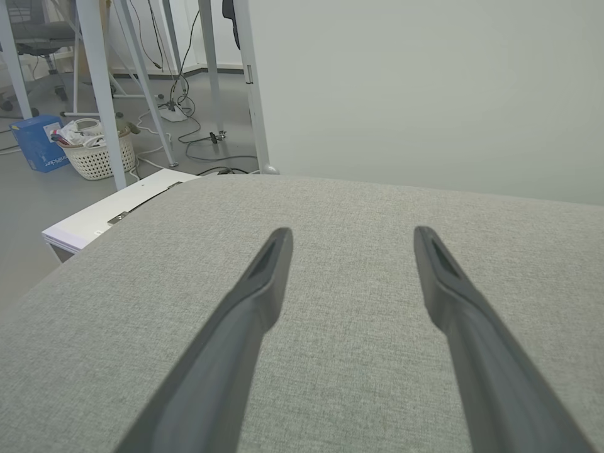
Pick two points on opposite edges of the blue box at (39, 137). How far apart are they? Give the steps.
Actual span ≈ 21.6 cm
Edge pixels: (33, 117), (50, 171)
Span in the image = √((50 − 33)² + (171 − 117)²) = 57 px
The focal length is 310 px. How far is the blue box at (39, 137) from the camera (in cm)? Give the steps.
Distance = focal length × actual span ÷ span in the image = 310 × 21.6 ÷ 57 = 117.5 cm
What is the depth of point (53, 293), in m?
0.250
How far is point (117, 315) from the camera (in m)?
0.224
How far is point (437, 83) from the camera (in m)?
0.514
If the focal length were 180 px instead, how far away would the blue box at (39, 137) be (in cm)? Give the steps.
Distance = focal length × actual span ÷ span in the image = 180 × 21.6 ÷ 57 = 68.2 cm
